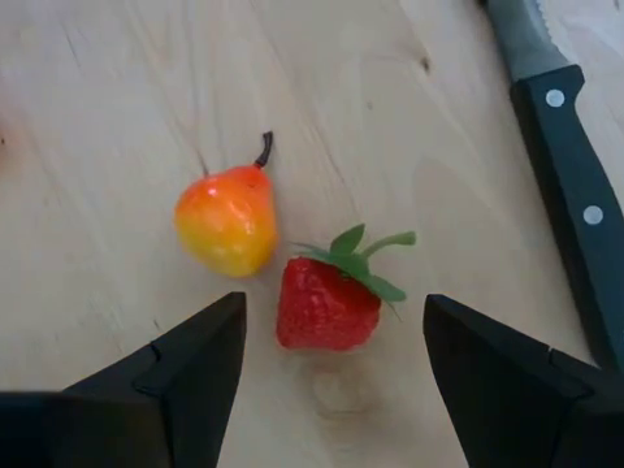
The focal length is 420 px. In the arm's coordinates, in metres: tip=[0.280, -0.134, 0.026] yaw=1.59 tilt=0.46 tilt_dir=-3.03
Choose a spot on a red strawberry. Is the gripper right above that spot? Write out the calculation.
Red strawberry: at (326, 302)
Spot straight below the gripper: (332, 309)
Gap right in the image ≈ -0.001 m
Gap up in the image ≈ 0.002 m
Image right, in the arm's axes = (cos(yaw), sin(yaw)) = (cos(1.59), sin(1.59)) = (-0.019, 1.000)
Image up, in the arm's axes = (-sin(yaw), cos(yaw)) = (-1.000, -0.019)
Move = gap right × image right + gap up × image up = -0.001 × (-0.019, 1.000) + 0.002 × (-1.000, -0.019) = (-0.002, -0.001) m
Target = tip + move = (0.280, -0.134) + (-0.002, -0.001) = (0.278, -0.135) m
Distance to move = √((-0.002)² + (-0.001)²) = 0.002 m
Lined up (within 0.02 m)? 0.002 < 0.02, so yes
